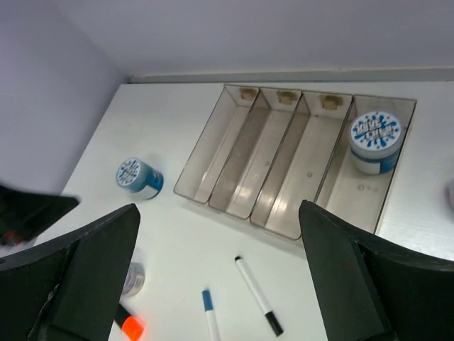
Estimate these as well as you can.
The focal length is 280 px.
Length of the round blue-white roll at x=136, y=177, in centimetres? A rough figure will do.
9 cm
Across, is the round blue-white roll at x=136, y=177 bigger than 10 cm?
nope
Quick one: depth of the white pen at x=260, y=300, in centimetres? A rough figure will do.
40 cm
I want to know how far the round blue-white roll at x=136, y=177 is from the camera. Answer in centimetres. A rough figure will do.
52 cm
